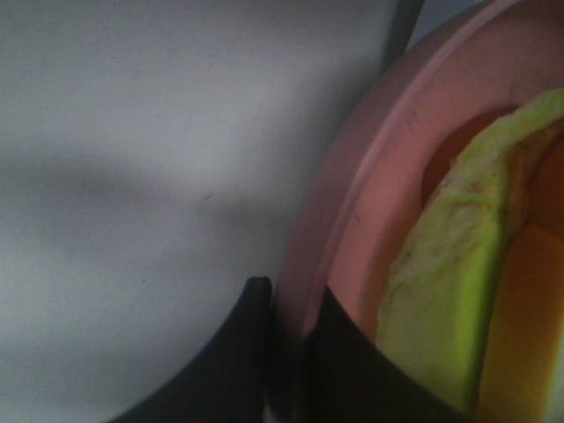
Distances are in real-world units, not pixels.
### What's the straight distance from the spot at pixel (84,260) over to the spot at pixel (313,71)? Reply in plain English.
My estimate is 117 mm.

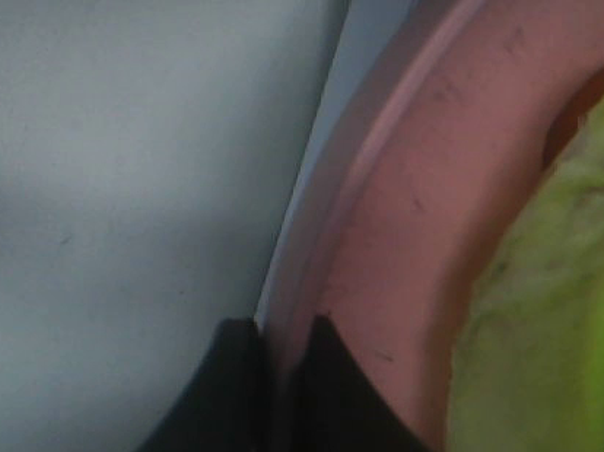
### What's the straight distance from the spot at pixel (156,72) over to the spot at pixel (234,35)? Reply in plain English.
My estimate is 25 mm.

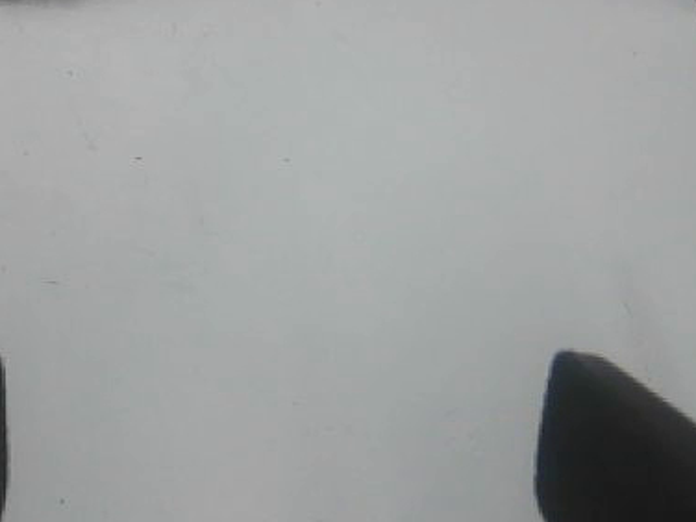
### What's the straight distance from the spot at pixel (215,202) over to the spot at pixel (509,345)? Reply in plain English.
My estimate is 151 mm.

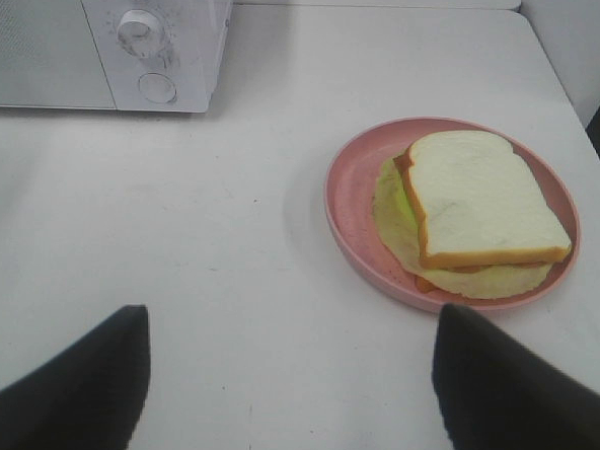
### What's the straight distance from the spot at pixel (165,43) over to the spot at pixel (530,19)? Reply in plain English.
My estimate is 483 mm.

